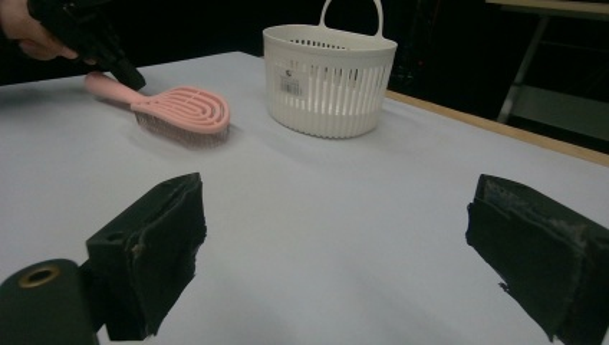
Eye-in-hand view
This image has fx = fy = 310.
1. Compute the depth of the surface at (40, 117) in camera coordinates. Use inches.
14.7 in.
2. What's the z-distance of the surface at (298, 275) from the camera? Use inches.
7.9 in.
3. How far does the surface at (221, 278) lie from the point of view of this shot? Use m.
0.196 m.
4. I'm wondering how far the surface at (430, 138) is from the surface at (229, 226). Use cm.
26.9 cm.
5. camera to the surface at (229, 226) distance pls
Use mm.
235 mm.
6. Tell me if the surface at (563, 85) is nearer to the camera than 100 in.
Yes.
